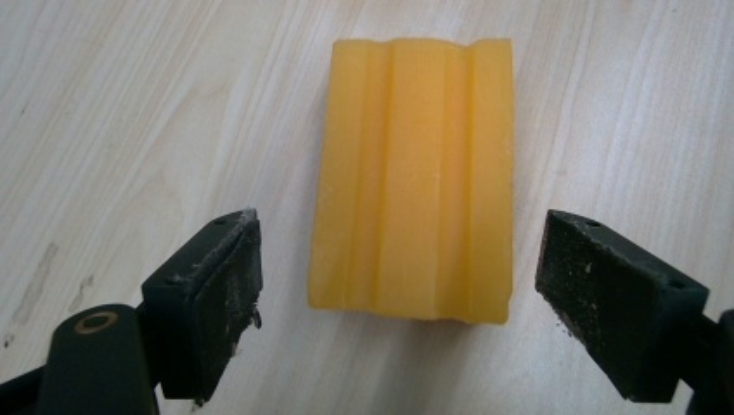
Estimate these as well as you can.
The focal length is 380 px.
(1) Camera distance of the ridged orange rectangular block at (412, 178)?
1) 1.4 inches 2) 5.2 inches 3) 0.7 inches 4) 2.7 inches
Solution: 2
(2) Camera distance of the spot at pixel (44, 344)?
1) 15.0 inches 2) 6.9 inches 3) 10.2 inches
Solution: 2
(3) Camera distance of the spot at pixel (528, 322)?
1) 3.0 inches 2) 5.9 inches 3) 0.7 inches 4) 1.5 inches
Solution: 2
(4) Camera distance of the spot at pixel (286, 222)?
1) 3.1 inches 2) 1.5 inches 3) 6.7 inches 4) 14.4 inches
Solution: 3
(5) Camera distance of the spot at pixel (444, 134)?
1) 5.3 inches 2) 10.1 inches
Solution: 1
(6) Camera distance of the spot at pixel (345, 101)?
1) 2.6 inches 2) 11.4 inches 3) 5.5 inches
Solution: 3
